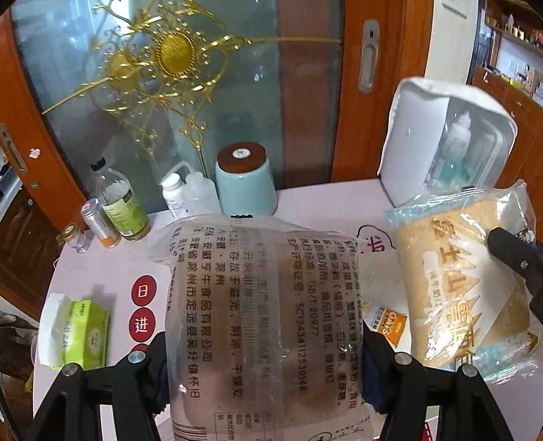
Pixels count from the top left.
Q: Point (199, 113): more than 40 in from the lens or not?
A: no
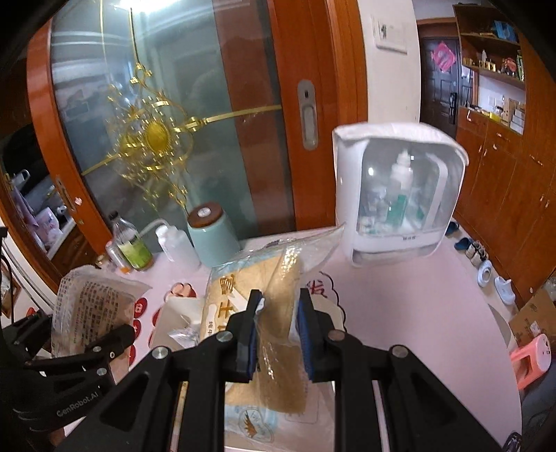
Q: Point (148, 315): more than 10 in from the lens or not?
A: yes
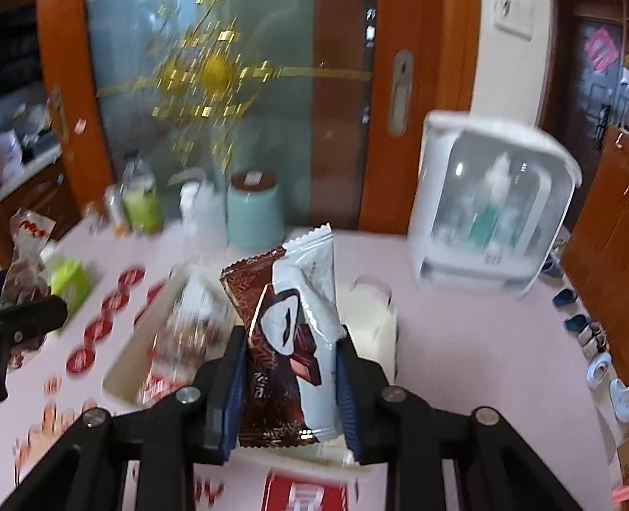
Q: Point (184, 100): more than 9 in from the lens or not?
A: yes
